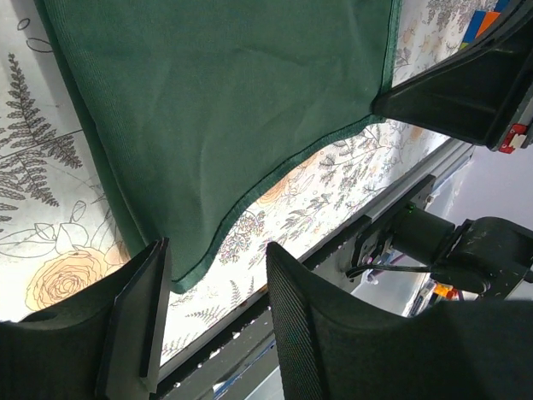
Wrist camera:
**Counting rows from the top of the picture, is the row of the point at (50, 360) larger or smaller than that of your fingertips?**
The row number is larger for the point at (50, 360).

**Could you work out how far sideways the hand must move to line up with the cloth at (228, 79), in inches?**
Roughly 0.2 inches to the right.

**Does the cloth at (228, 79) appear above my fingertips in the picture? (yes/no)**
Yes.

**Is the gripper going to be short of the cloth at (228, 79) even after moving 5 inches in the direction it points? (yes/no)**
no

